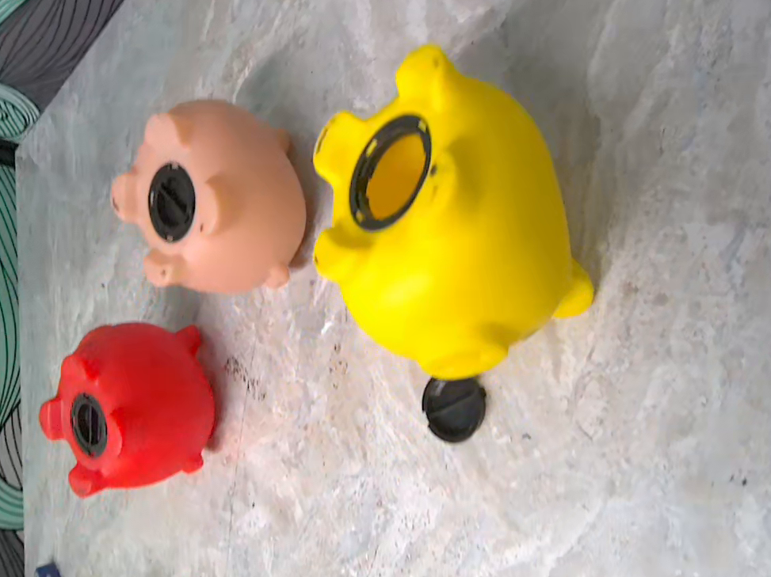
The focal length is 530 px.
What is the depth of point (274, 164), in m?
0.333
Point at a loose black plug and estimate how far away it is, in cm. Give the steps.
Location: (452, 408)
Opposite edges: (423, 411), (486, 409)
Size in pixels = sqrt((486 - 423)**2 + (411 - 409)**2) = 63 px
Physical size ~ 3.5 cm
Distance = focal length * physical size / size in pixels = 530 * 3.5 / 63 = 29.4 cm
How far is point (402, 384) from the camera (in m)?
0.318
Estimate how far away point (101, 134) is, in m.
0.593
